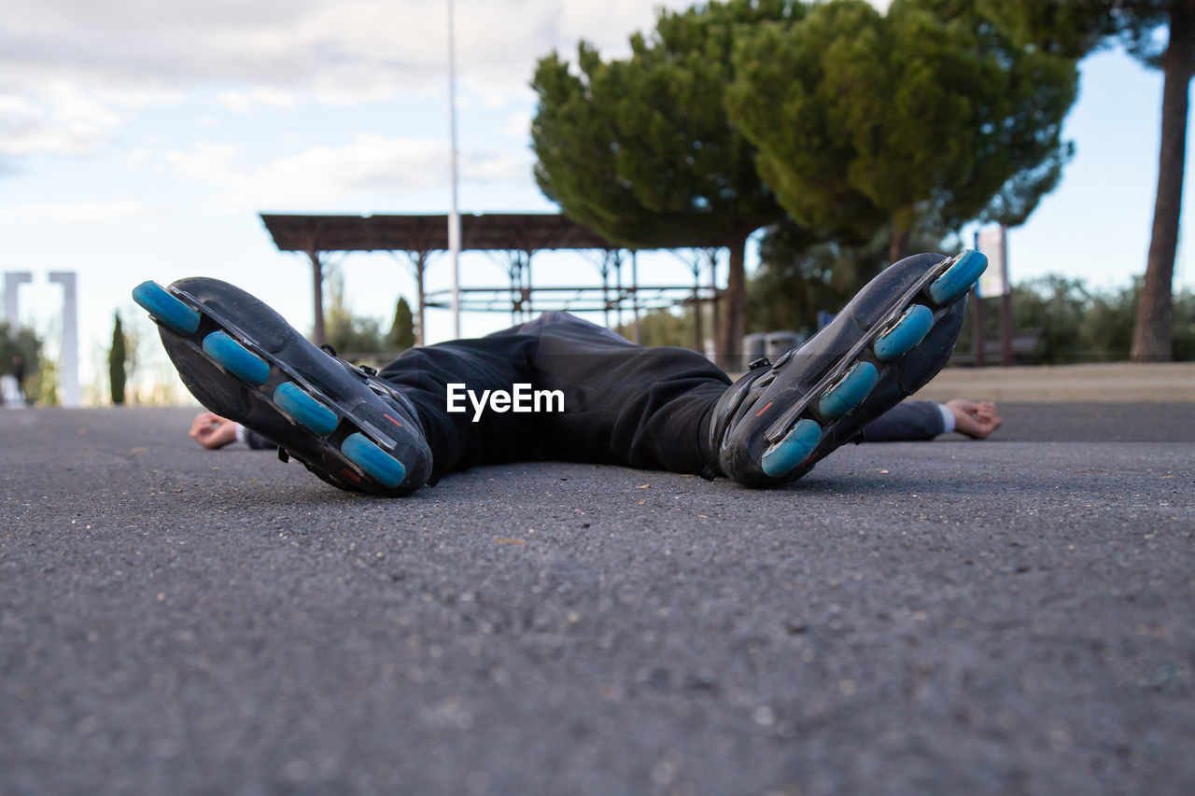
What is the depth value of the skate boot near column 288, row 387? (in centimeters) A rough figure will do. Answer: ~111 cm
